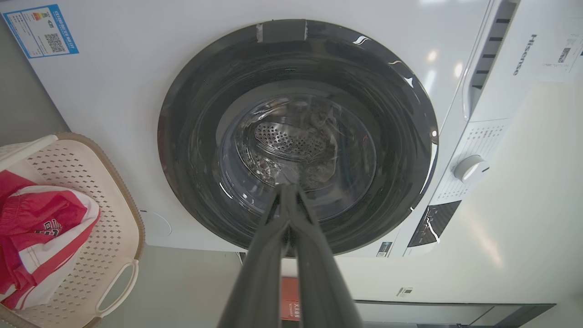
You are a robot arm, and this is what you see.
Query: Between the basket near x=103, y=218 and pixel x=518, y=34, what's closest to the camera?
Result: pixel x=518, y=34
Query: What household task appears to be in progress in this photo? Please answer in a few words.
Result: Doing the laundry
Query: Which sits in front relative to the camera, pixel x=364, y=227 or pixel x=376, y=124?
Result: pixel x=376, y=124
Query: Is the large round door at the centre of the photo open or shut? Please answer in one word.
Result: Shut
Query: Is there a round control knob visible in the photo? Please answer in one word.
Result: Yes
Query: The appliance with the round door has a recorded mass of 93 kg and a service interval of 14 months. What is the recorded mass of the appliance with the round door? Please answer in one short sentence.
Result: The recorded mass of the appliance is 93 kg.
